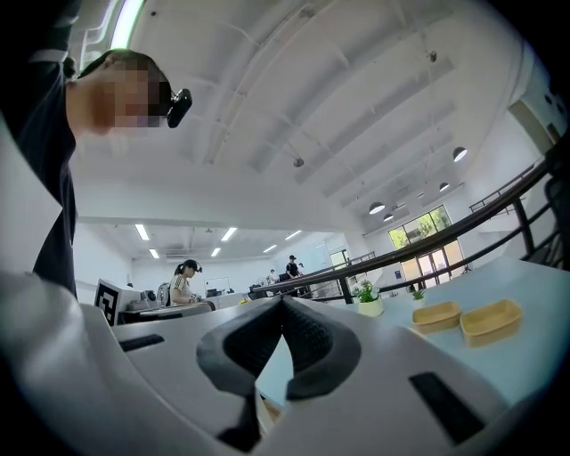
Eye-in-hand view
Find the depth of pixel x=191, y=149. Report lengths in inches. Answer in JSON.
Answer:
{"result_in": 78}
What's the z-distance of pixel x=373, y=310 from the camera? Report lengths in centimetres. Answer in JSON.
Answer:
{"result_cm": 54}
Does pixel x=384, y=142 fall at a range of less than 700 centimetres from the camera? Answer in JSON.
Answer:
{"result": true}
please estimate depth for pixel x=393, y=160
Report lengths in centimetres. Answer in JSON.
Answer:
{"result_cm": 345}
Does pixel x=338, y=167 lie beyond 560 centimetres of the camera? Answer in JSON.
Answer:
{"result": false}
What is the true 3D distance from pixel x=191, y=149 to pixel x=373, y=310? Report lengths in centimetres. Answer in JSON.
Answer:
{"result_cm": 326}
